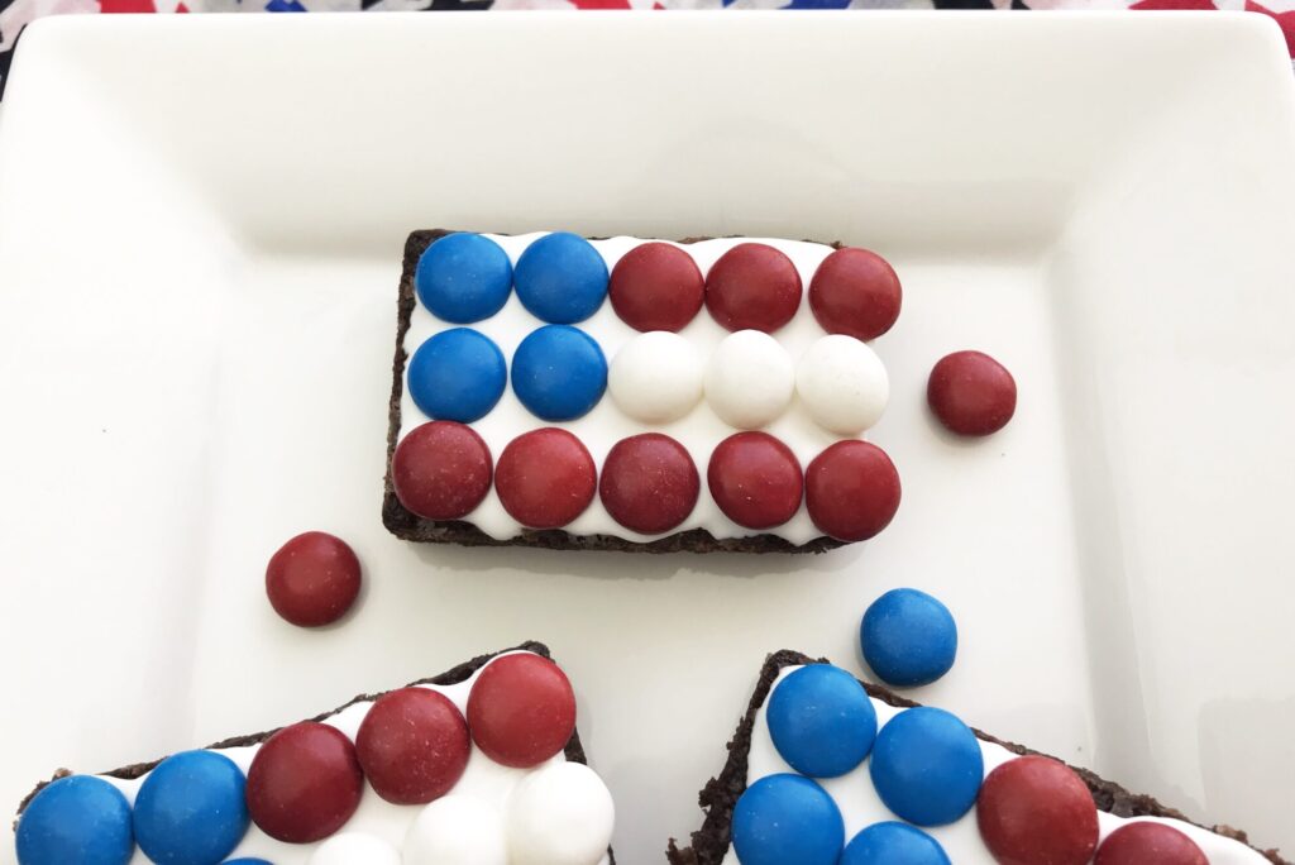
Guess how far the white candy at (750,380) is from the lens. 7.2 in
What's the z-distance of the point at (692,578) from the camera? 7.6 in
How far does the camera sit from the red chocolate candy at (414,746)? 6.6 in
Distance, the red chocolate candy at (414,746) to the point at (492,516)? 1.3 in
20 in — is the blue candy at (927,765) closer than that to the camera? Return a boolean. True
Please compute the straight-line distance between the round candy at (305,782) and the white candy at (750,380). 2.8 in
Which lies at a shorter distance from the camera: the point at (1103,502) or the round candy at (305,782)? The round candy at (305,782)
